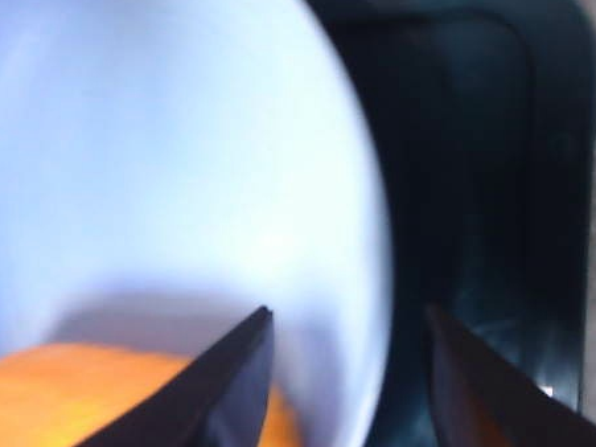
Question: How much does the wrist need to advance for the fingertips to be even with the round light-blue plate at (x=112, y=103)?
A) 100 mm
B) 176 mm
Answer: A

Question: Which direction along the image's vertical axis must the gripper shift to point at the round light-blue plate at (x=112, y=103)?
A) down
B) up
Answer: B

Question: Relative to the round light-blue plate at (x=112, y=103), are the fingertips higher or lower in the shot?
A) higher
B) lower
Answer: B

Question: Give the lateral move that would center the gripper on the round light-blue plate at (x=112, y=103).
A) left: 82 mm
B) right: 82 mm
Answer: A

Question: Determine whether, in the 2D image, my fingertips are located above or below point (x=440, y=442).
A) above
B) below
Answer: A

